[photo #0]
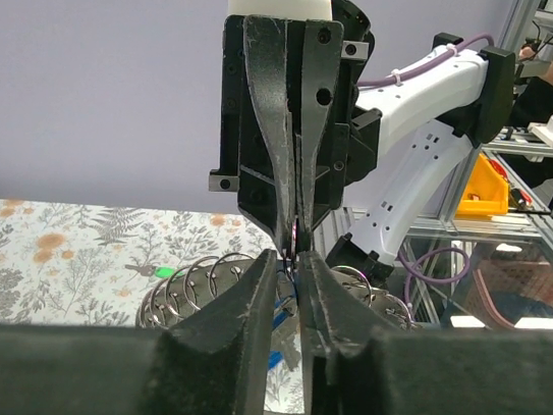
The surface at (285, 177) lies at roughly 16.4cm from the camera.
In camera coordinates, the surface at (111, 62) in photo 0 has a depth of 71.7cm.
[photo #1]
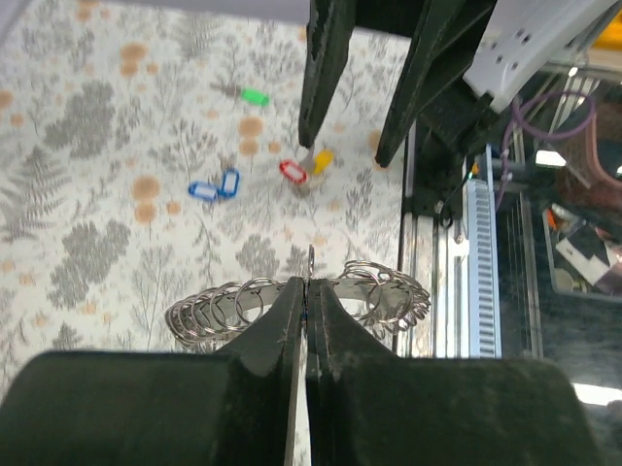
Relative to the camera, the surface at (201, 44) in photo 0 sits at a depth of 69.6cm.
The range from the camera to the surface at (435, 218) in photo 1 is 53.3cm.
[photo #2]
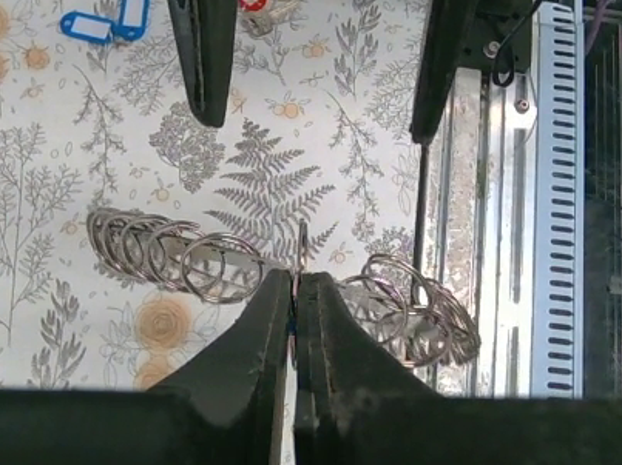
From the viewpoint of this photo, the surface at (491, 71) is 49.4cm away.
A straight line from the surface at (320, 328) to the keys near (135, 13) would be 45.3cm long.
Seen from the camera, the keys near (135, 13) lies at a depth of 48.4cm.
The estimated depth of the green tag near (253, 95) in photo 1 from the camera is 61.4cm.
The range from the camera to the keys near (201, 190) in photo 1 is 53.6cm.
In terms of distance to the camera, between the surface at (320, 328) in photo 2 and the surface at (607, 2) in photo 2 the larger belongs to the surface at (607, 2) in photo 2.
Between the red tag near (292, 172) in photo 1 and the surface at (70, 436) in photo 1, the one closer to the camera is the surface at (70, 436) in photo 1.
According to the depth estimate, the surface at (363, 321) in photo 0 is 8.0cm from the camera.
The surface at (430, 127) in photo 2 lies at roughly 12.5cm from the camera.
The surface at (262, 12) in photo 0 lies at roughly 21.1cm from the camera.
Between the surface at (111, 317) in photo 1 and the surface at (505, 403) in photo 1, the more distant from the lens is the surface at (111, 317) in photo 1.
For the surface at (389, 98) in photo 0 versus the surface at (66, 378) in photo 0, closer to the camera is the surface at (66, 378) in photo 0.
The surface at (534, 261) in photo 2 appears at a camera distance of 46.9cm.
